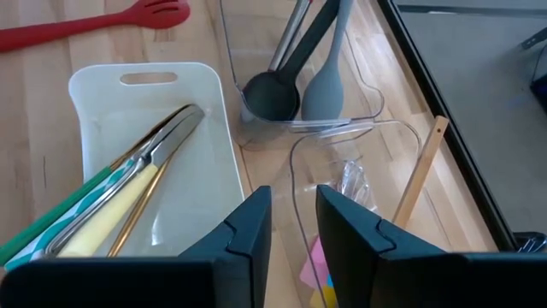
To guide a person at the camera from the red-handled utensil seen at (156,14) to the black ladle seen at (270,91), do I say go left or right?
right
Putting the grey spoon seen at (323,94) and the red-handled utensil seen at (156,14) in a lunchbox without changing their sideways order in the image, on which side does the red-handled utensil seen at (156,14) end up: right or left?
left
To crop the wooden stick seen at (420,171) out of this picture while leaving the black ladle seen at (270,91) in, which edge, right or left, should the crop come from?
right
Moving the white tray seen at (120,108) which way, right or left, would make it less off-centre in the picture?
right
Were the white tray seen at (120,108) exchanged with an item placed at the very middle of the picture, in which direction, right or left, would the white tray seen at (120,108) be carried?
right
